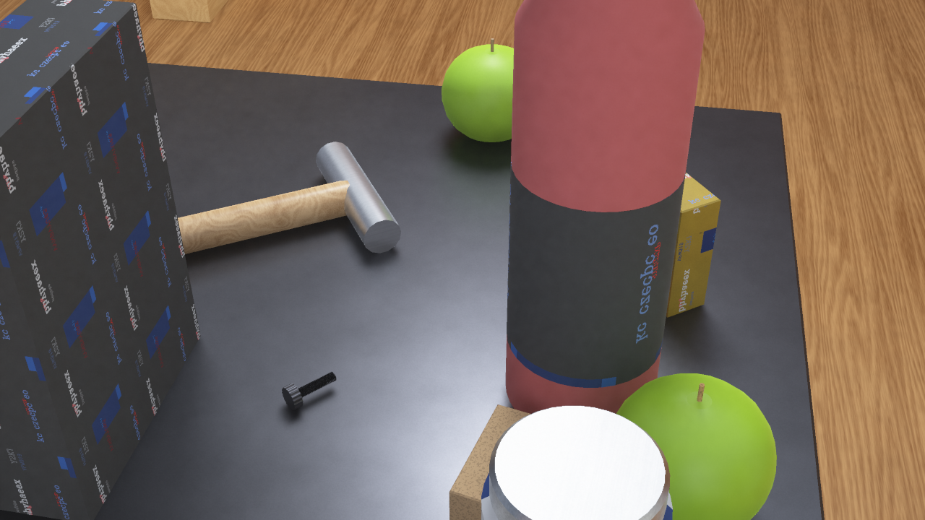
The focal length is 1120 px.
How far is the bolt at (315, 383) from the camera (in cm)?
66.0
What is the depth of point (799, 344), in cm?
68.9
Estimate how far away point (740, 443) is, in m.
0.528
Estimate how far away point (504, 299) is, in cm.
72.5
